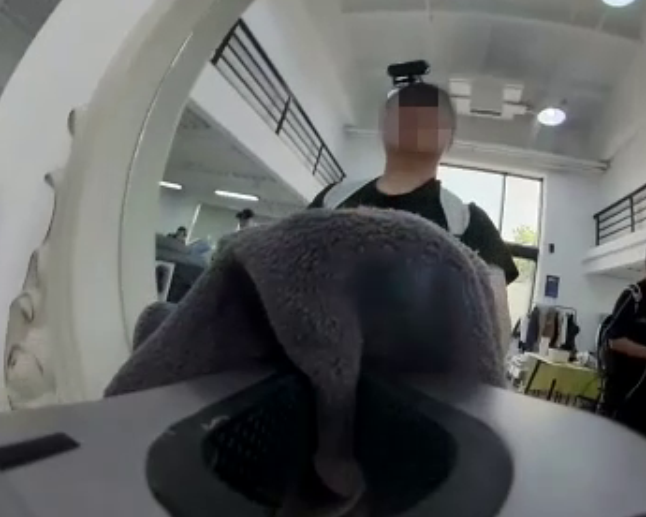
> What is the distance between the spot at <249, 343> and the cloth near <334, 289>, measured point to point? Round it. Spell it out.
Four centimetres.
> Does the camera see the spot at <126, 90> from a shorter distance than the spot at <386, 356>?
No.
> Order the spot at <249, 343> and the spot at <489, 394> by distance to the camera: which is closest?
The spot at <489, 394>.
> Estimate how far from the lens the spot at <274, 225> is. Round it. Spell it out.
Ten centimetres.
